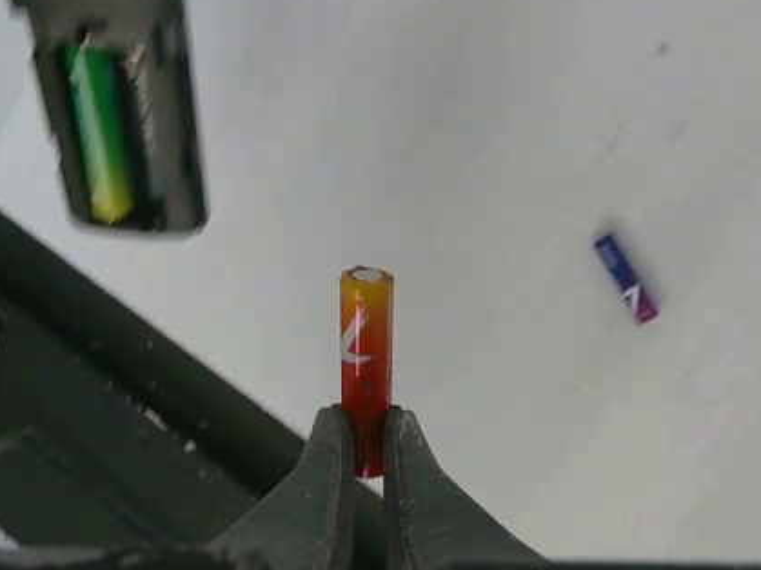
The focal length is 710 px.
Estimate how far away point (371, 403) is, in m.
0.142
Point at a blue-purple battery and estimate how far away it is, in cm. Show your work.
Pixel: (618, 265)
Opposite edges: (602, 234), (649, 320)
Apparent size = sqrt((649 - 602)^2 + (320 - 234)^2) = 98 px
Physical size ≈ 4.4 cm
Distance from the camera = focal length * physical size / apparent size = 710 * 4.4 / 98 = 31.9 cm
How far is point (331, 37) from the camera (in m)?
0.349
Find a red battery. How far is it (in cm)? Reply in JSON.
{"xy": [364, 287], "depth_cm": 13.4}
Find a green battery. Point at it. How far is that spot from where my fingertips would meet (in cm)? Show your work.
Where the fingertips would meet: at (372, 422), depth ≈ 14.9 cm
Green battery: at (93, 66), depth ≈ 16.6 cm
Ahead = object depth - fingertip depth = 16.6 - 14.9 = 1.7 cm
Right of the fingertips ≈ -6.6 cm
Down from the fingertips ≈ -8.2 cm
Total distance = sqrt(ahead^2 + right^2 + down^2) = sqrt(1.7^2 + (-6.6)^2 + (-8.2)^2) = 10.7 cm
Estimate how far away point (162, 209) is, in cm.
18.7
